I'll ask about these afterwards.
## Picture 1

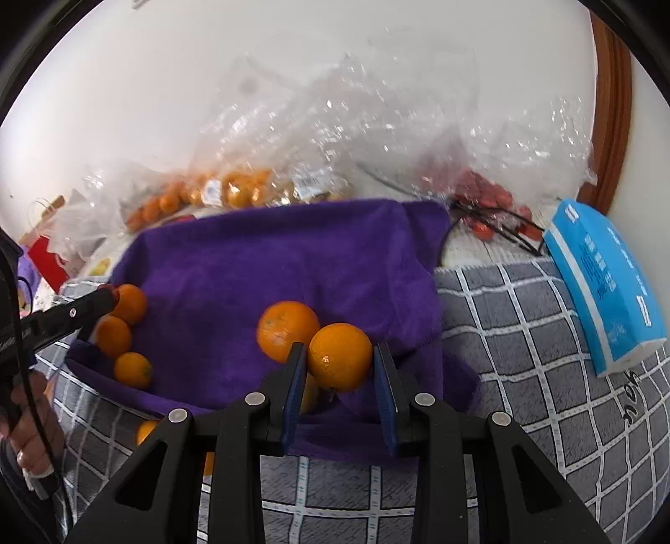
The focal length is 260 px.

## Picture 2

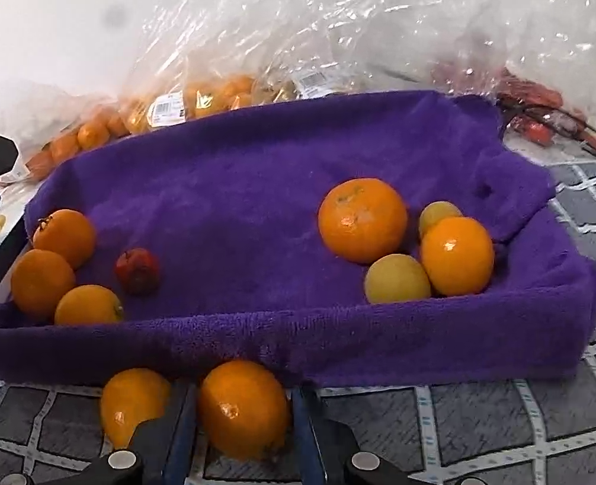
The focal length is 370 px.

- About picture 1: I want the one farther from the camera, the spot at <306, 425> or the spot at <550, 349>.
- The spot at <550, 349>.
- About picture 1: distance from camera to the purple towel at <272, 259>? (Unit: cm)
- 24.1 centimeters.
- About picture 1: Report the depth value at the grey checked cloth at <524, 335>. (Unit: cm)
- 15.7 centimeters.
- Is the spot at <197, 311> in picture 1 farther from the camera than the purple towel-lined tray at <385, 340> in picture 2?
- Yes.
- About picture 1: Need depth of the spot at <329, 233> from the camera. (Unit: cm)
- 24.9 centimeters.
